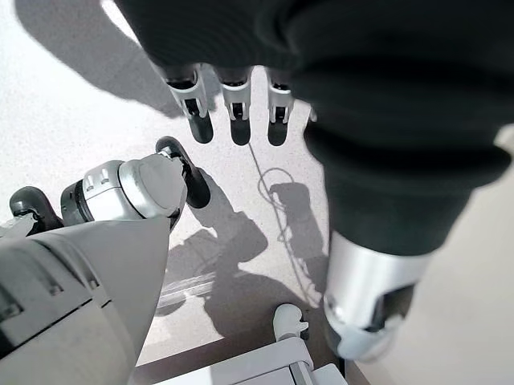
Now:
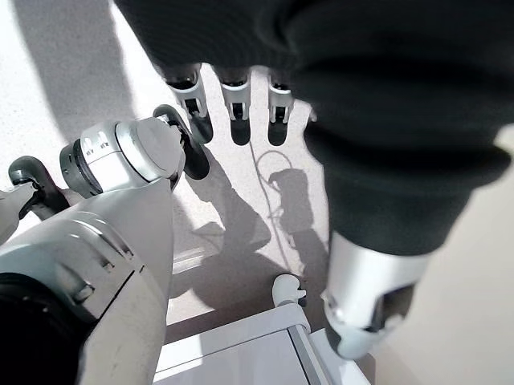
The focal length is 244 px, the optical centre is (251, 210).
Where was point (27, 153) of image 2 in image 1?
[30, 184]
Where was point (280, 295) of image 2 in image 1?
[282, 328]
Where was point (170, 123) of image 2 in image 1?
[172, 155]
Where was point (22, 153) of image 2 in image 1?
[24, 184]
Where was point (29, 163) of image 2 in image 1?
[30, 194]
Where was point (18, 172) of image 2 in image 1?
[19, 203]
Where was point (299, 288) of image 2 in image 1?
[301, 319]
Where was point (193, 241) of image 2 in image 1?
[192, 270]
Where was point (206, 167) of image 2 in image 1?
[207, 195]
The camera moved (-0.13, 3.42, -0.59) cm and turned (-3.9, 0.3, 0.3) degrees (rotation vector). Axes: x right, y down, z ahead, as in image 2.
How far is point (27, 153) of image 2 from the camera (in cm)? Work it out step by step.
In image 1: (30, 184)
Lens distortion: too large to triangulate
Estimated depth: about 58.6 cm
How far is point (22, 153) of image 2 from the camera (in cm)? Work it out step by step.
In image 1: (24, 184)
Lens distortion: too large to triangulate
Estimated depth: about 58.4 cm
